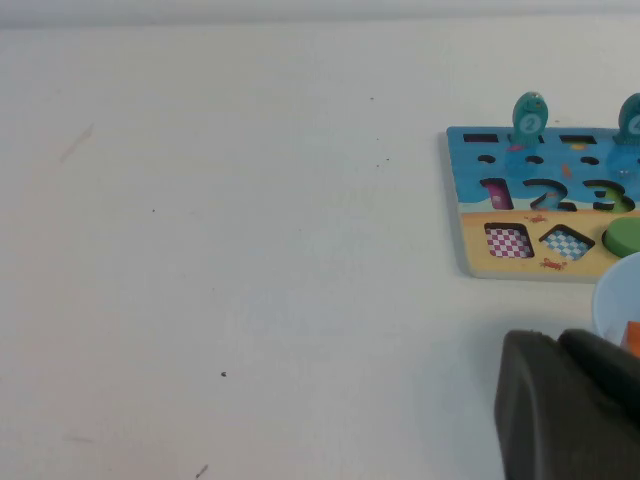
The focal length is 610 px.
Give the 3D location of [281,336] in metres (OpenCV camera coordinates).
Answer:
(-0.021, 0.046, 0.311)

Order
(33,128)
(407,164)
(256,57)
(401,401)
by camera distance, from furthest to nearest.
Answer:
1. (256,57)
2. (33,128)
3. (407,164)
4. (401,401)

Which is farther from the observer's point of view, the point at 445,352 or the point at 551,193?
the point at 551,193

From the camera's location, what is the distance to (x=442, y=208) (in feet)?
1.32

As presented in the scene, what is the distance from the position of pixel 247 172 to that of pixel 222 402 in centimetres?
21.2

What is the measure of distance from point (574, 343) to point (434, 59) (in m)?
0.56

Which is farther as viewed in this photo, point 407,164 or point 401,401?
point 407,164

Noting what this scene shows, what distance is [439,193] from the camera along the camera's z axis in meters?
0.42

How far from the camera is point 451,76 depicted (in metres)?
0.59

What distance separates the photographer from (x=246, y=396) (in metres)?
0.28

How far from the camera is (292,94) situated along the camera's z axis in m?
0.56

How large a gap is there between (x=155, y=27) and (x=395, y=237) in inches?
19.69

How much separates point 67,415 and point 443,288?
199mm

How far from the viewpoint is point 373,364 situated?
0.967 feet

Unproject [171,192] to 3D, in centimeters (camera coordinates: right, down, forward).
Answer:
(-10.6, -3.8, 42.9)

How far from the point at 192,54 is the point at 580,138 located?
40.3 centimetres

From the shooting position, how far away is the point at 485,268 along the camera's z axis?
1.130ft

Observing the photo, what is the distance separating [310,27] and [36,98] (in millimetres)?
316

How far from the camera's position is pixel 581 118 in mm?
504

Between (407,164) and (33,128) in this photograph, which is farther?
(33,128)

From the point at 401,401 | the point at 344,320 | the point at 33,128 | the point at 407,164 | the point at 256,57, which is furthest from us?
the point at 256,57

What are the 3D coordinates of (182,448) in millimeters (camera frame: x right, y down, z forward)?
(-59, 86, 260)

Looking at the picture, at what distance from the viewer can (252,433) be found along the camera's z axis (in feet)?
0.87
